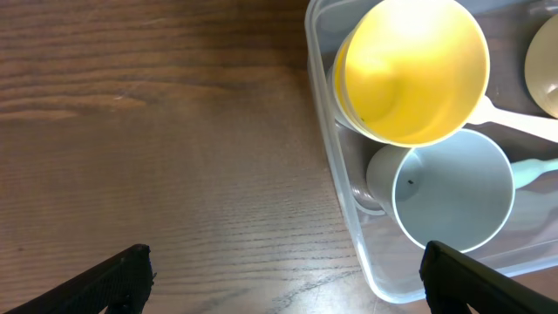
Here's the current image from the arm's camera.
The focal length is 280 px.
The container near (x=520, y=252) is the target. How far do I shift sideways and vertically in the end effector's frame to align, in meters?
Shift 0.227 meters to the right and 0.127 meters down.

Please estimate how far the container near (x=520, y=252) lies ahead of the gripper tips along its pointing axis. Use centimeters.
13.3 centimeters ahead.

